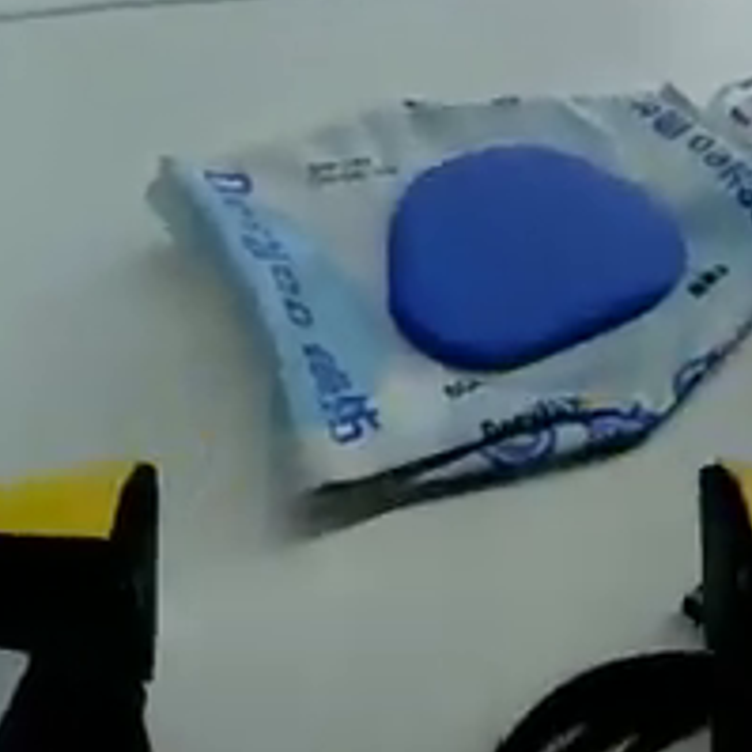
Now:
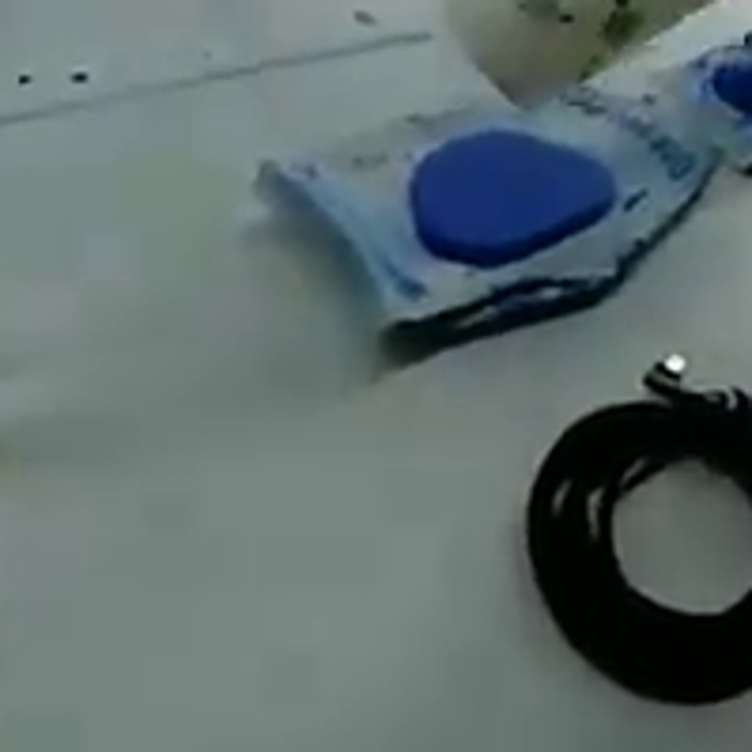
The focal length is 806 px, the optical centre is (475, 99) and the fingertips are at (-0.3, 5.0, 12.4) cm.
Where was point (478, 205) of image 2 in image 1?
[486, 272]
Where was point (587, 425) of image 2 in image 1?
[584, 678]
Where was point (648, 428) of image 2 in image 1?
[664, 688]
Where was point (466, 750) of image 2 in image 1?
out of view
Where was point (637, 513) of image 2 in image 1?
out of view
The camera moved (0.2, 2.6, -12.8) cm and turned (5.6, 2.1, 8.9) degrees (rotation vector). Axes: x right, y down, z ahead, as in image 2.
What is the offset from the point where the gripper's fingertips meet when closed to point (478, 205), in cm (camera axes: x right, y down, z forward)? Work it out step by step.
In image 1: (486, 272)
Lens distortion: small
With the camera's turn undone = (486, 272) rotated by (-5.6, -2.1, -8.9) degrees = (490, 354)
Disparity in y = 354 - 205 = 149 px
Pixels from centre = 354 - 99 = 255 px
Depth = (focal length * move down - pixels from centre * move ahead) / disparity = (806 * 2.6 - 255 * (-12.8)) / 149 = (2095.6 - (-3264)) / 149 = 5359.6 / 149 = 36.0 cm
Right of the camera = (x - centre x) * depth / focal length = (478 - 475) * 36.0 / 806 = 0.1 cm
Down from the camera = (y - centre y) * depth / focal length = (205 - 99) * 36.0 / 806 = 4.7 cm
From the fingertips = (right, down, depth) - fingertips = (0.1, 4.7, 36.0) - (-0.3, 5.0, 12.4) = (0.4, -0.3, 23.6) cm
Between the fingers? no
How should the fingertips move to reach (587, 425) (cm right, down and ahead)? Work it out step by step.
In image 1: (584, 678)
Lens distortion: too large to triangulate
Depth by eye ≈ 26.5 cm
Right of the camera ≈ 3.9 cm
Down from the camera ≈ 11.5 cm
From the fingertips = (right, down, depth) - fingertips = (3.9, 11.5, 26.5) - (-0.3, 5.0, 12.4) = (4.2, 6.5, 14.1) cm
Between the fingers? no
